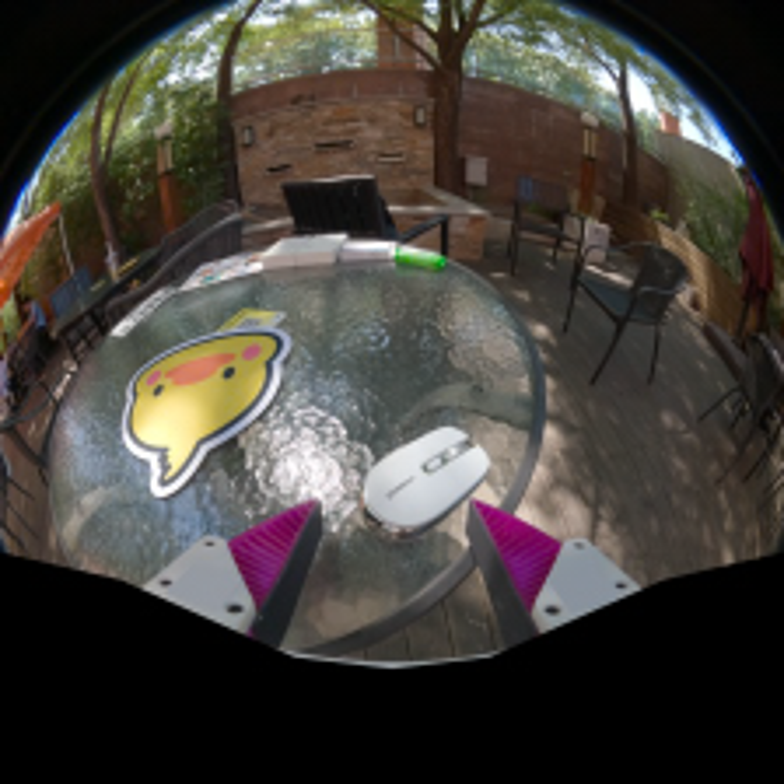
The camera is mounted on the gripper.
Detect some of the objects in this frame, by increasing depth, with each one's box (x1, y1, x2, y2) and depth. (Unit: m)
1. white computer mouse: [364, 427, 490, 536], 0.197 m
2. yellow duck mouse pad: [122, 329, 290, 497], 0.285 m
3. green marker: [396, 245, 444, 270], 0.516 m
4. white box: [259, 234, 346, 270], 0.525 m
5. black metal chair: [105, 214, 242, 326], 0.787 m
6. black metal chair: [280, 175, 448, 256], 0.903 m
7. black metal chair: [508, 175, 584, 276], 2.049 m
8. white box: [466, 158, 486, 186], 3.314 m

